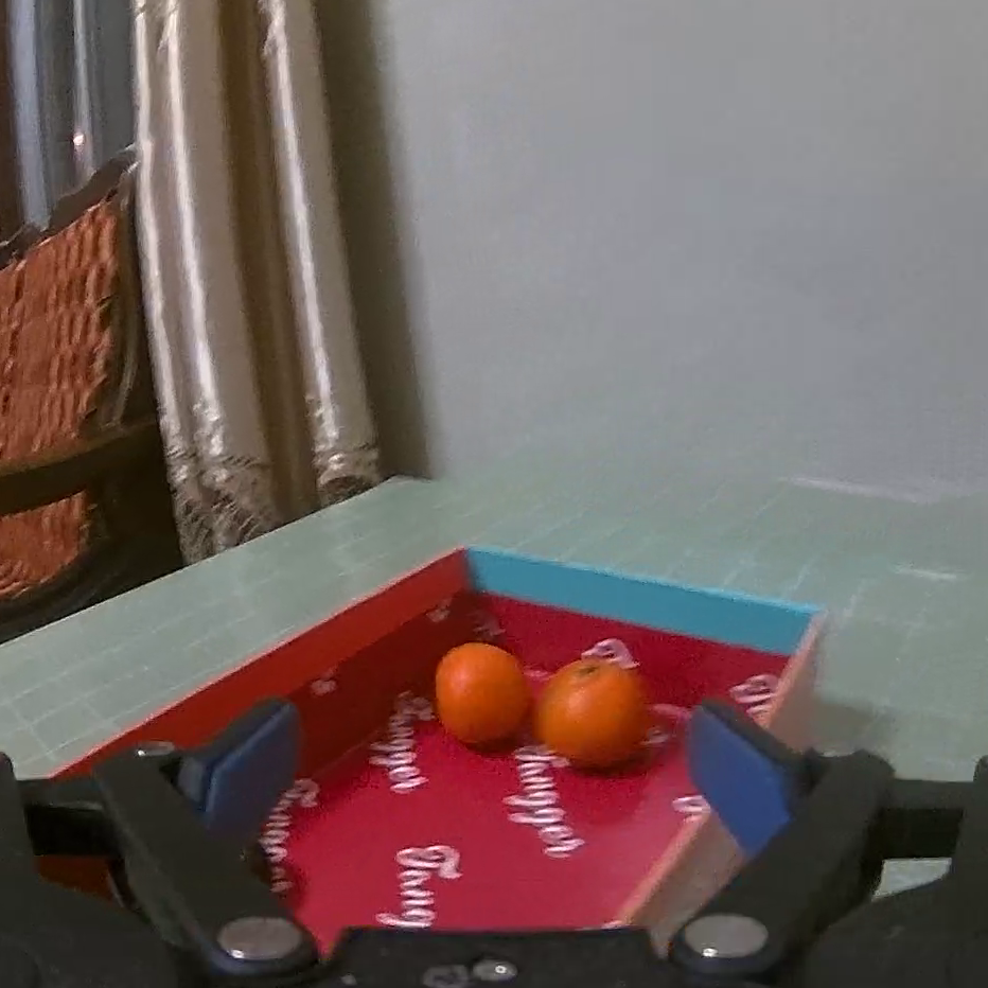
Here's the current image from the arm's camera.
how wide would u say the orange seen at 595,711 is
Options: 1.3 cm | 4.0 cm | 1.9 cm | 2.8 cm
4.0 cm
Camera distance of the orange seen at 595,711?
Options: 57.9 cm | 6.1 cm | 27.3 cm | 12.9 cm
27.3 cm
